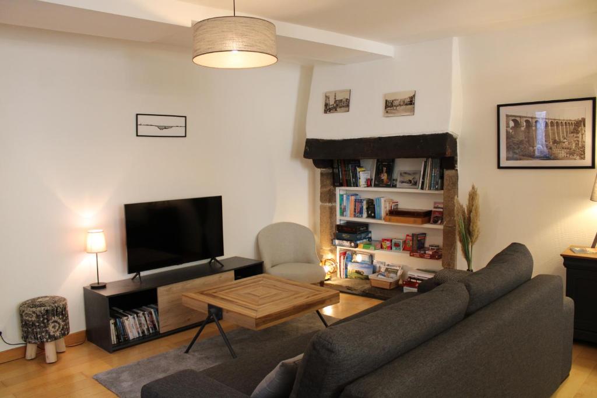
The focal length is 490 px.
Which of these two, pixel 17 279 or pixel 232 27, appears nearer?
pixel 232 27

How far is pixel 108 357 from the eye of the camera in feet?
12.4

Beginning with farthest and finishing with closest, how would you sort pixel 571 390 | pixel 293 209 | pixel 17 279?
pixel 293 209 > pixel 17 279 > pixel 571 390

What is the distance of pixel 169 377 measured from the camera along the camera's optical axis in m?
2.08

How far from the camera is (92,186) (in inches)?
161

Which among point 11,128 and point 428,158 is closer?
point 11,128

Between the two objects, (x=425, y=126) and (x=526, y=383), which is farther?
(x=425, y=126)

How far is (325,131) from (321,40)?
4.29ft

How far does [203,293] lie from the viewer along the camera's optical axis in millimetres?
3869

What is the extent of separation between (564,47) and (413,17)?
1.35m

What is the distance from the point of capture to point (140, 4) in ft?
10.6

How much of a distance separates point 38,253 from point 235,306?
5.36 ft

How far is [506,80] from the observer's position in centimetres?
447

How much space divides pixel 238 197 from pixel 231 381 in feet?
9.99

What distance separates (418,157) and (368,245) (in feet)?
4.05

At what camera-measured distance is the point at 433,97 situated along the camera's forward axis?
4656mm

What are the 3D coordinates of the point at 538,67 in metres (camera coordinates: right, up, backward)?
(2.08, 1.14, -4.28)

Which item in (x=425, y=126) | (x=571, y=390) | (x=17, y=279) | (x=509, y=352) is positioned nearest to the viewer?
(x=509, y=352)

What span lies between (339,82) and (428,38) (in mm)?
1065

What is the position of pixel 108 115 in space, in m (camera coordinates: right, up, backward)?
(-1.60, 0.70, -4.16)

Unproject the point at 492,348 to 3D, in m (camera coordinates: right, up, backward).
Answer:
(0.84, -0.64, -2.13)

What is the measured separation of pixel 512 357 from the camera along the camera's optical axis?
2.30 m

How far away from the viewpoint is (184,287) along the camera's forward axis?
4.27m
